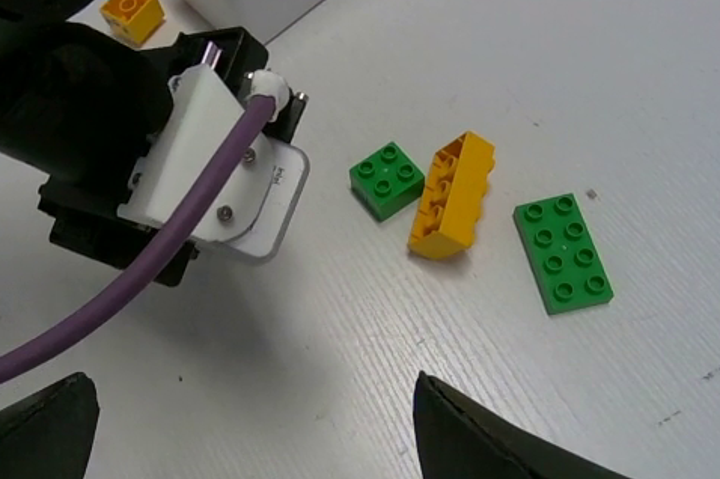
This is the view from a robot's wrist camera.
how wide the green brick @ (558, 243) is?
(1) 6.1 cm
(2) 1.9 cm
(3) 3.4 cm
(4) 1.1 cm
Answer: 3
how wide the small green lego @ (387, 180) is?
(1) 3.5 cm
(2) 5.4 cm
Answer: 1
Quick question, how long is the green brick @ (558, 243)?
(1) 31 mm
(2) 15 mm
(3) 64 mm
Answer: 3
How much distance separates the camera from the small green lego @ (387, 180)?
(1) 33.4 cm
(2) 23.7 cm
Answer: 1
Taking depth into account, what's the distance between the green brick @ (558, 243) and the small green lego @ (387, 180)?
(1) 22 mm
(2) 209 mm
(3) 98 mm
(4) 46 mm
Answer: 3
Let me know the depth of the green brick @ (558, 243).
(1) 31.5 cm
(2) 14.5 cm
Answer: 1
